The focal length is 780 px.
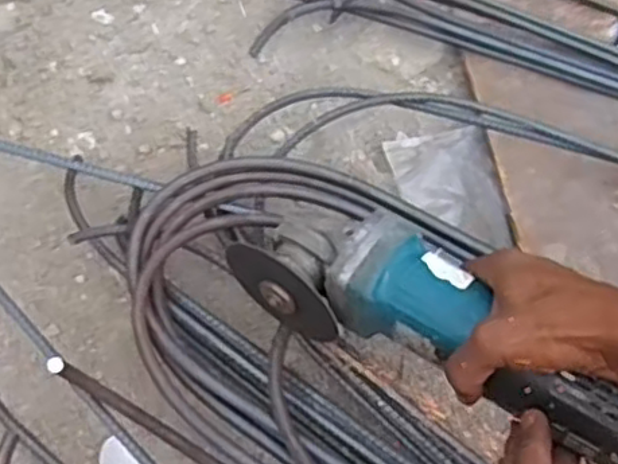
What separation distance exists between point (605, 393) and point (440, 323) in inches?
3.85

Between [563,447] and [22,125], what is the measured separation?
1.722ft

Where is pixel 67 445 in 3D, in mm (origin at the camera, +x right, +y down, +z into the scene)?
(-188, 166, 609)

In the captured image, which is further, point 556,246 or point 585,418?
point 556,246

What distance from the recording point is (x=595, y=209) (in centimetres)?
66.7

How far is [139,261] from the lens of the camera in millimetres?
590

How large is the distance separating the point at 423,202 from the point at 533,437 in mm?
292

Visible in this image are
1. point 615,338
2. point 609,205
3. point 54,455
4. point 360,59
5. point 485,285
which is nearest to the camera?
point 615,338

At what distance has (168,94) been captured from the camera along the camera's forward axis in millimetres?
733

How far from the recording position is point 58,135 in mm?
707

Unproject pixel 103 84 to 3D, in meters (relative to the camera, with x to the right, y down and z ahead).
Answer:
(-0.196, -0.141, 0.730)

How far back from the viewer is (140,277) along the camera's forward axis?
581 millimetres

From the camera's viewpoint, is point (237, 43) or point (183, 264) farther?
point (237, 43)

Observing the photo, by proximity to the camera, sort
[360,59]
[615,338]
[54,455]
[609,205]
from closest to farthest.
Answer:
[615,338] < [54,455] < [609,205] < [360,59]

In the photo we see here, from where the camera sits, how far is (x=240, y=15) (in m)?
0.76

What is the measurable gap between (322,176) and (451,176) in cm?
15.0

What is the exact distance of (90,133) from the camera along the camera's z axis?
71.4 centimetres

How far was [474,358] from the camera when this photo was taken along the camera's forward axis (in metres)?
0.45

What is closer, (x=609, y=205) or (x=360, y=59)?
(x=609, y=205)

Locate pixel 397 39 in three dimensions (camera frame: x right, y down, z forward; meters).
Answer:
(0.086, -0.188, 0.760)

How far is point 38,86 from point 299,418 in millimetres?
396

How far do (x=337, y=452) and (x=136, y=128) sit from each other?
35.2 cm

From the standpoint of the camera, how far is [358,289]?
49.0 cm
